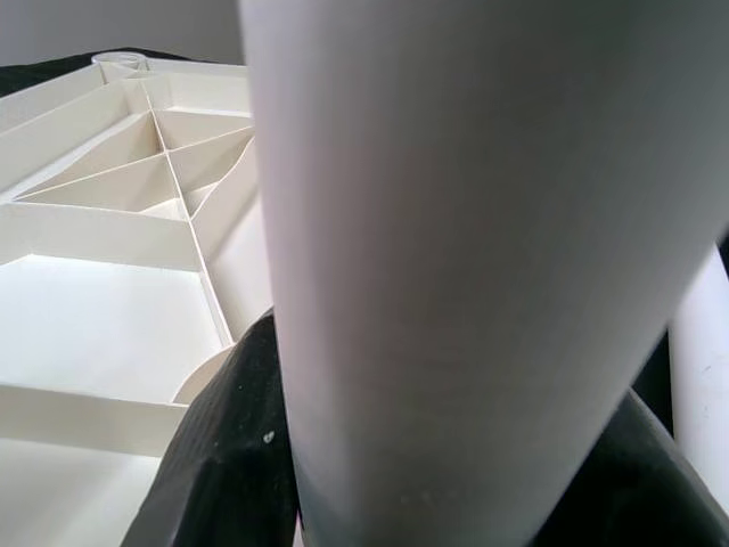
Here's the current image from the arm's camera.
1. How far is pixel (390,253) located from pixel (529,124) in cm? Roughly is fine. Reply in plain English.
~2 cm
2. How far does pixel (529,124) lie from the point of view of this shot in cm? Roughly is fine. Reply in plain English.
I'd say 4 cm.
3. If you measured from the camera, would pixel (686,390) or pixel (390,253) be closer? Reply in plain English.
I'd say pixel (390,253).
